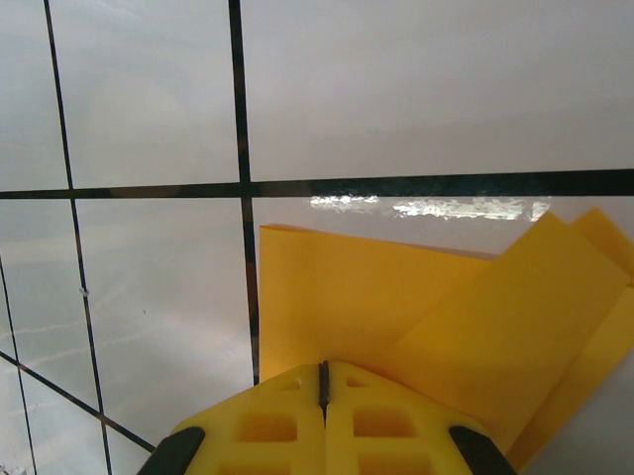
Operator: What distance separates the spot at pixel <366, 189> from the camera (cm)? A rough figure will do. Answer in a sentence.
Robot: From where the picture was taken, the spot at pixel <366, 189> is about 8 cm away.
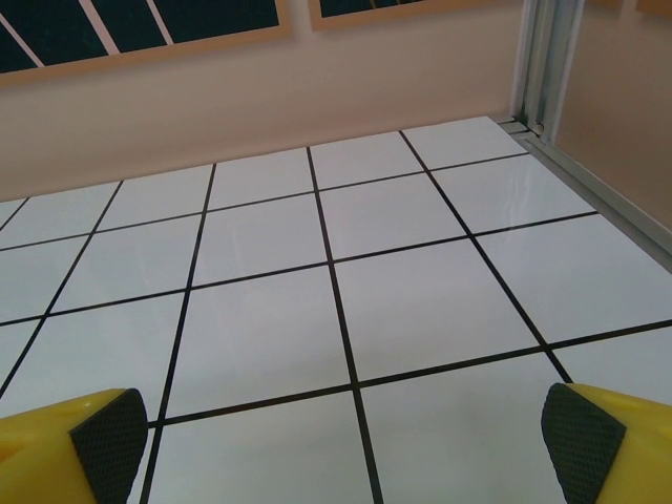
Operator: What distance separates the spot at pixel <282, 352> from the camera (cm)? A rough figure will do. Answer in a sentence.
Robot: From where the picture was taken, the spot at pixel <282, 352> is about 23 cm away.
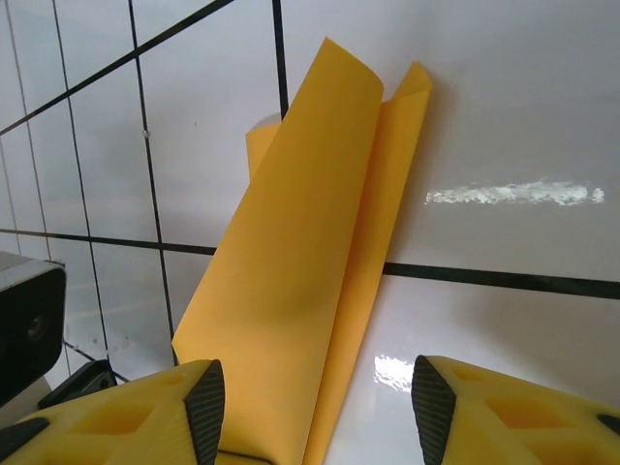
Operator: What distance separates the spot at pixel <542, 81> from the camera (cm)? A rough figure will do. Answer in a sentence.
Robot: From where the picture was taken, the spot at pixel <542, 81> is about 9 cm away.
